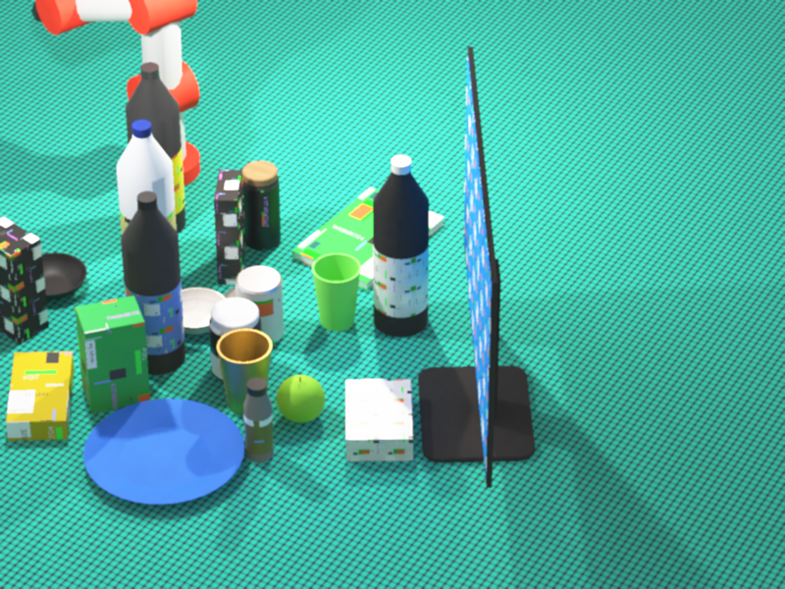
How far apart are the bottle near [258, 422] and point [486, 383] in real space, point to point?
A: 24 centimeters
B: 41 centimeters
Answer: B: 41 centimeters
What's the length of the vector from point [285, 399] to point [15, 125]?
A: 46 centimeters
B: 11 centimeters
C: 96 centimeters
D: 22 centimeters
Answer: C: 96 centimeters
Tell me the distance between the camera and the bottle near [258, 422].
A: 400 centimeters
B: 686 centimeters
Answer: A: 400 centimeters
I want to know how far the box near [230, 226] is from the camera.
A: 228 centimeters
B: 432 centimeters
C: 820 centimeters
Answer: B: 432 centimeters
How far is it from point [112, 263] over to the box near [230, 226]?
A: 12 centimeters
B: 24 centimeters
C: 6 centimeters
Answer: B: 24 centimeters
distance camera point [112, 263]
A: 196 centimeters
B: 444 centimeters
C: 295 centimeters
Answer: B: 444 centimeters
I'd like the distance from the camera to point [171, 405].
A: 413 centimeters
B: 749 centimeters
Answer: A: 413 centimeters
